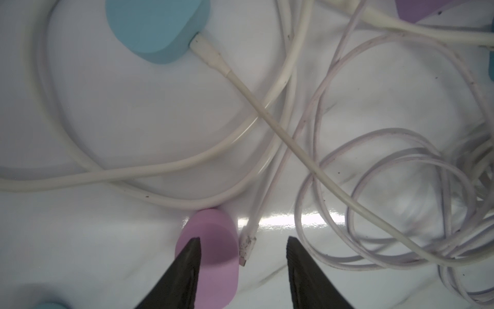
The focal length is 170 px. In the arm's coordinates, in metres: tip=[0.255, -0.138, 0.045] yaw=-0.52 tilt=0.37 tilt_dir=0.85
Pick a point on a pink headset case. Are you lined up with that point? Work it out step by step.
Pink headset case: at (211, 248)
Where the gripper would land: (241, 217)
Gap right in the picture ≈ -0.019 m
Gap up in the picture ≈ -0.003 m
Picture right, in the arm's axes = (cos(yaw), sin(yaw)) = (cos(-0.52), sin(-0.52)) = (0.868, -0.497)
Picture up, in the arm's axes = (-sin(yaw), cos(yaw)) = (0.497, 0.868)
Move = gap right × picture right + gap up × picture up = -0.019 × (0.868, -0.497) + (-0.003) × (0.497, 0.868) = (-0.018, 0.007) m
New position = tip + move = (0.255, -0.138) + (-0.018, 0.007) = (0.237, -0.131) m
Length of the move = √((-0.018)² + 0.007²) = 0.019 m
Lined up (within 0.02 m)? 0.019 < 0.02, so yes
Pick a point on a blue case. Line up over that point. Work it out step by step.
Blue case: at (155, 26)
Where the gripper would land: (241, 217)
Gap right in the picture ≈ -0.044 m
Gap up in the picture ≈ 0.109 m
Picture right, in the arm's axes = (cos(yaw), sin(yaw)) = (cos(-0.52), sin(-0.52)) = (0.868, -0.497)
Picture up, in the arm's axes = (-sin(yaw), cos(yaw)) = (0.497, 0.868)
Move = gap right × picture right + gap up × picture up = -0.044 × (0.868, -0.497) + 0.109 × (0.497, 0.868) = (0.016, 0.116) m
New position = tip + move = (0.255, -0.138) + (0.016, 0.116) = (0.271, -0.022) m
Length of the move = √(0.016² + 0.116²) = 0.117 m
Lined up before the move (within 0.02 m)? 0.117 ≥ 0.02, so no
